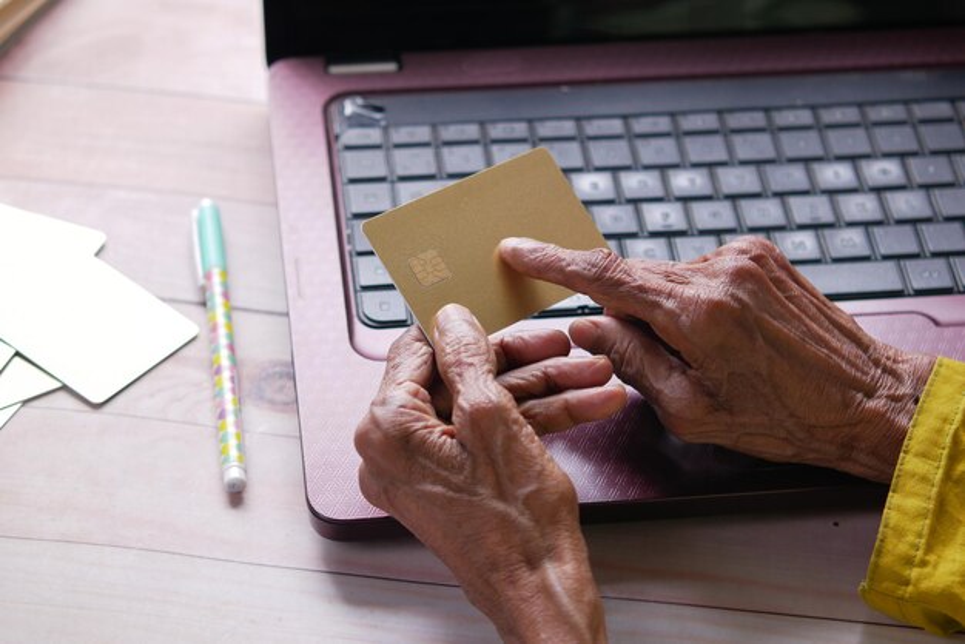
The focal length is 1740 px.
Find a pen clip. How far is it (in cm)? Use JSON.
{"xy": [196, 248], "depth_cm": 81.5}
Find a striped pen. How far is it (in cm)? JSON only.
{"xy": [219, 341], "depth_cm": 77.7}
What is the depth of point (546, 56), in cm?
88.5
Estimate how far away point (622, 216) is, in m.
0.815
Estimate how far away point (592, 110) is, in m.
0.863
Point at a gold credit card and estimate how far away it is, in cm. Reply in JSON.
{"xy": [470, 241], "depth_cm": 73.1}
